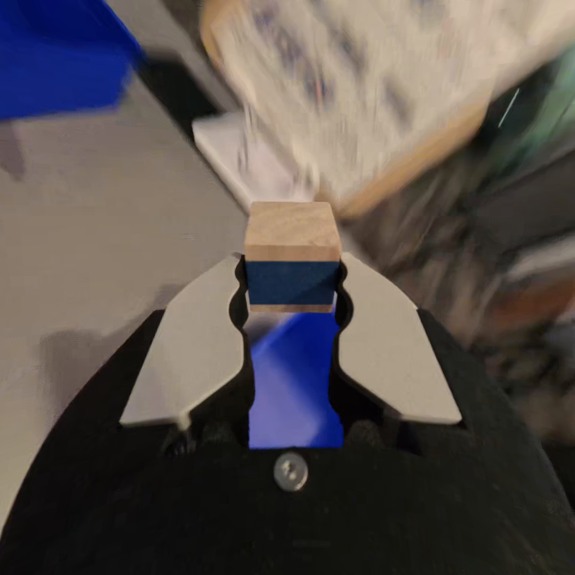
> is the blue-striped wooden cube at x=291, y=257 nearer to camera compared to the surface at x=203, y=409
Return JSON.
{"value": false}
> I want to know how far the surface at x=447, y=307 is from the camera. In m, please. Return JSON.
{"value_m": 2.254}
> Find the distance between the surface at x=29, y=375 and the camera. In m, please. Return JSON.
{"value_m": 0.262}
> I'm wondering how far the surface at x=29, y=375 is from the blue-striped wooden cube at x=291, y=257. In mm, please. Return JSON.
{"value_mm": 286}
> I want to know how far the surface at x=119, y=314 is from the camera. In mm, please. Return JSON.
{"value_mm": 317}
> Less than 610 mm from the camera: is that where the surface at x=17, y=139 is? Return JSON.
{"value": true}
